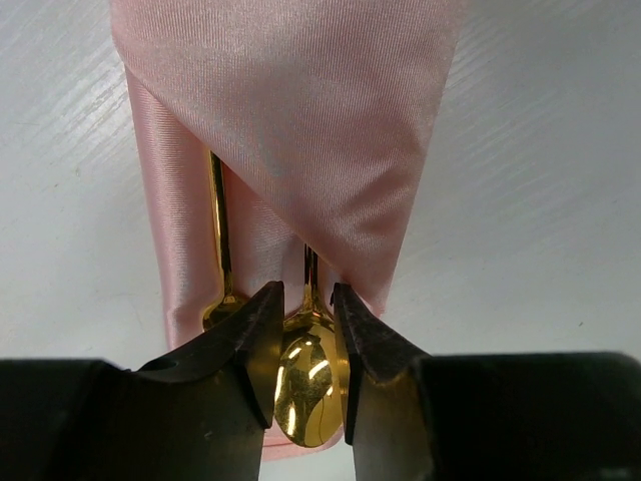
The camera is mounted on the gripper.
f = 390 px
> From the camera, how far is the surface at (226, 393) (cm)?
6.7cm
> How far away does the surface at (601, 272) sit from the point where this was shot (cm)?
17.1cm
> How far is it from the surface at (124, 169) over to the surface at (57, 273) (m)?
0.059m
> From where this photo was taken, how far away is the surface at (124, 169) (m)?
0.132m
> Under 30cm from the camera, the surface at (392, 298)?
yes
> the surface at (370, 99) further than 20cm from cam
no
